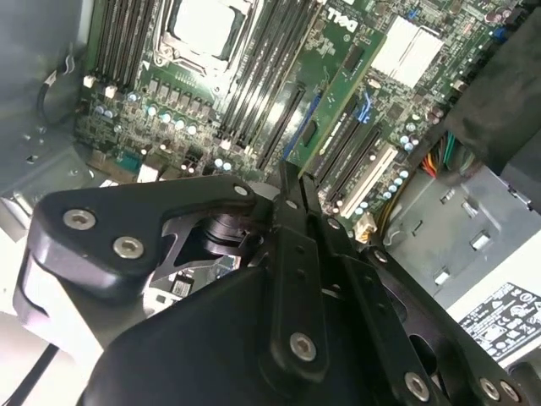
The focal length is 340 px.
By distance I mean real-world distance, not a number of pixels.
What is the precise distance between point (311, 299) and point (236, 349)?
0.021m

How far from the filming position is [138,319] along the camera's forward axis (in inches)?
2.78

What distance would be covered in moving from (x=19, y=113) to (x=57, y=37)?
66 mm

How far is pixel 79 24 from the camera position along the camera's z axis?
11.06 inches

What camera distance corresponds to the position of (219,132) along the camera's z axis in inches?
12.63

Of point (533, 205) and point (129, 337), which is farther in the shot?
point (533, 205)

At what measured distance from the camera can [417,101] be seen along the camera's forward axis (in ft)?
0.968

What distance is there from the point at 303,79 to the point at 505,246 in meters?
0.200

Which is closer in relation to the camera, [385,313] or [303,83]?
[385,313]

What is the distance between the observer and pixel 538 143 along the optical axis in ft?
0.618

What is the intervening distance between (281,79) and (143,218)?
0.244m

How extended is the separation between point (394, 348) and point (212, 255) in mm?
60

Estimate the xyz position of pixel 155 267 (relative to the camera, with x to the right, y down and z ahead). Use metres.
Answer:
(-0.025, 0.015, 0.073)

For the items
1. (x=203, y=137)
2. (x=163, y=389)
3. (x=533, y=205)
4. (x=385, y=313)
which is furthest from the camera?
(x=203, y=137)

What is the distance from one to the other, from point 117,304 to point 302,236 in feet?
0.180

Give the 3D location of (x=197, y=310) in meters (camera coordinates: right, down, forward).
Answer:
(-0.015, 0.023, 0.070)

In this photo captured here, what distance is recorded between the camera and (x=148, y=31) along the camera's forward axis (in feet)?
0.936

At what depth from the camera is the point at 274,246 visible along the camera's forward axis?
0.313ft

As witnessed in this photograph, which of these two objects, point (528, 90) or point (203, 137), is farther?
point (203, 137)

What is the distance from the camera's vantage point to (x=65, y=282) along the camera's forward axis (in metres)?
0.068

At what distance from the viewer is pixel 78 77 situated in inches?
12.07

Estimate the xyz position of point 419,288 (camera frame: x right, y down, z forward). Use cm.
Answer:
(5.1, 3.0, 11.3)

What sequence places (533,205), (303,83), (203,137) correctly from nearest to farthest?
(533,205) < (303,83) < (203,137)
